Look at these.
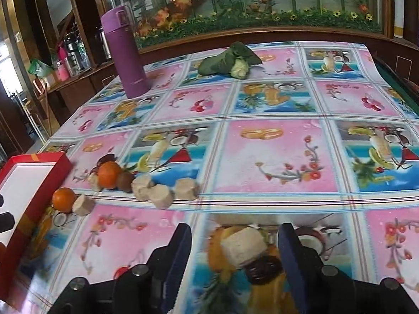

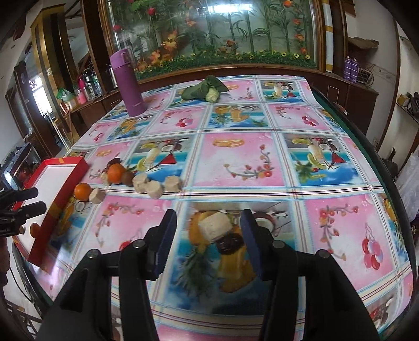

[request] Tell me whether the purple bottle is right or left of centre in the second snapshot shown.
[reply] left
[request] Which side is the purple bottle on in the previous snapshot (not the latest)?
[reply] left
